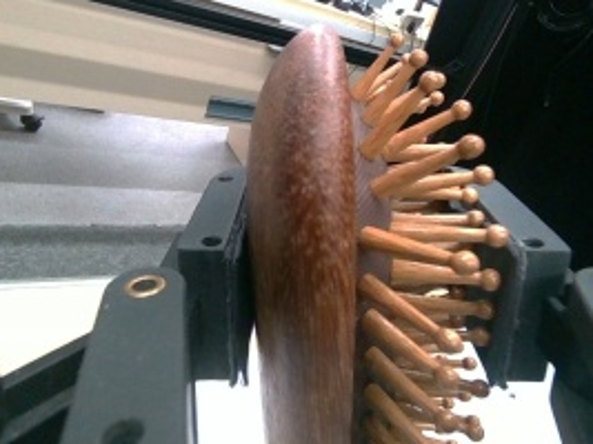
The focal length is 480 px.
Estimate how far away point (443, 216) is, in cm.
9.5
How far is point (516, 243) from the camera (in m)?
0.082
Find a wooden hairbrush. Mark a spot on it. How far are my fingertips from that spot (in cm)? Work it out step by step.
Where the fingertips would meet: pixel (341, 209), depth ≈ 11.4 cm
Wooden hairbrush: pixel (334, 329), depth ≈ 7.0 cm
Ahead = object depth − fingertip depth = 7.0 − 11.4 = -4.4 cm
Right of the fingertips ≈ -0.5 cm
Down from the fingertips ≈ 1.5 cm
Total distance = √(ahead² + right² + down²) = √((-4.4)² + (-0.5)² + 1.5²) = 4.7 cm
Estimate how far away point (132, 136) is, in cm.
186.0
